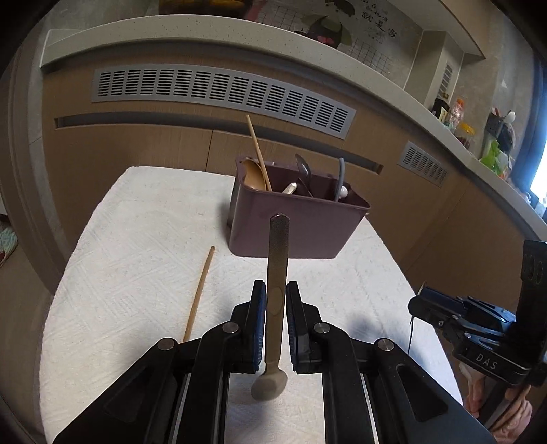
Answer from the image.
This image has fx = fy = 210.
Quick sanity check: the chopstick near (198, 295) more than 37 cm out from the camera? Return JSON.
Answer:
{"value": false}
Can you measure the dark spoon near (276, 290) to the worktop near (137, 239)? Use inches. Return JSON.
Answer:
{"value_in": 9.4}
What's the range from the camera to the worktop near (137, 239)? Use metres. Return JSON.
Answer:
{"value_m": 0.243}
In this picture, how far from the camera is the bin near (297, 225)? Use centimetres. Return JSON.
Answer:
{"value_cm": 26.5}
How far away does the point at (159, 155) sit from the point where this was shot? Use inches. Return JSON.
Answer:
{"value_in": 15.4}
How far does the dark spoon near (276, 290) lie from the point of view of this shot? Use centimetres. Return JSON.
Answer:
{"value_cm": 9.8}
